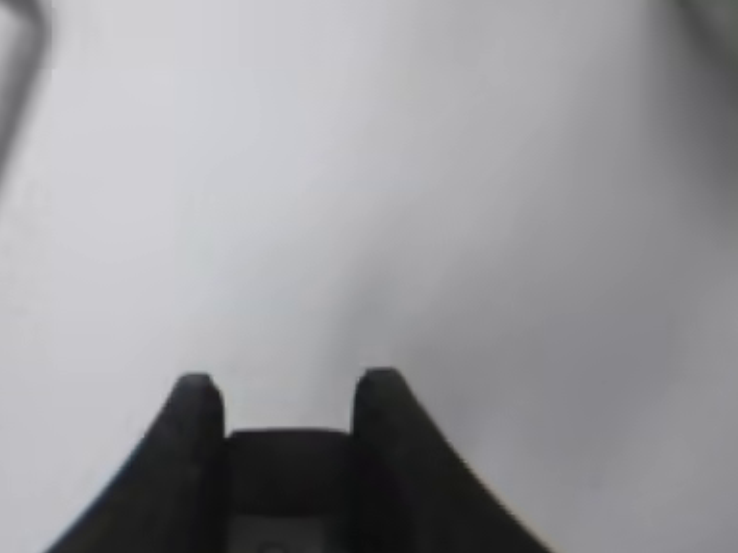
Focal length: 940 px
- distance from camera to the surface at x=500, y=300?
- 18.4 cm
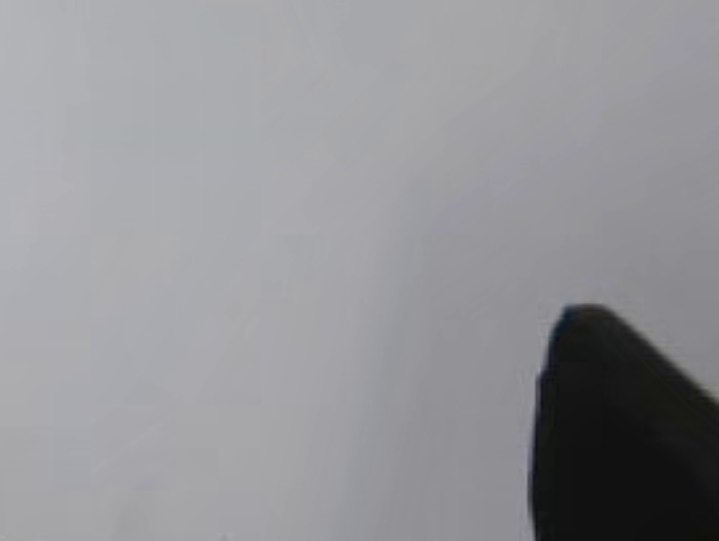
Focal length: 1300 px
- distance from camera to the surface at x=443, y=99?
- 35.1 cm
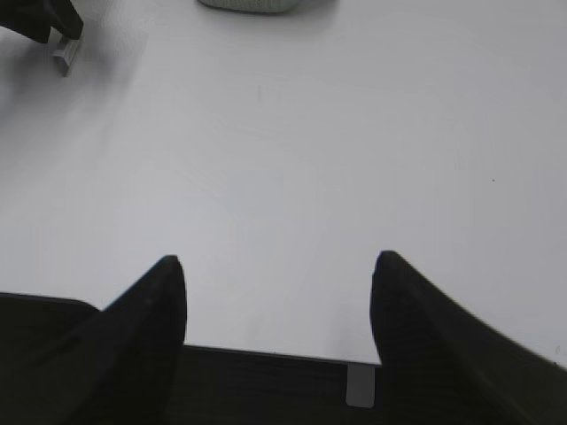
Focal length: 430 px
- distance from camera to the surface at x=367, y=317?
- 31.1 cm
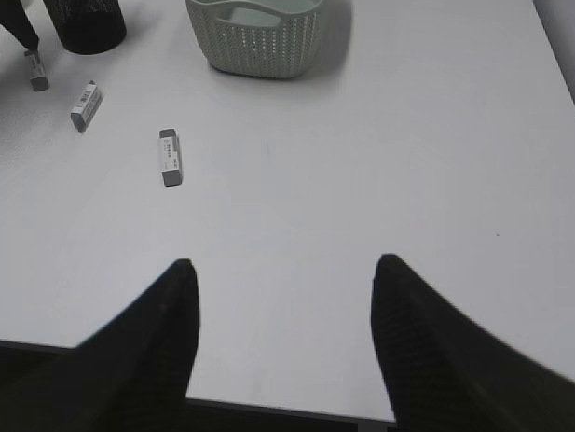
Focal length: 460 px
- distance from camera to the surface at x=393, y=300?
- 10.2 cm
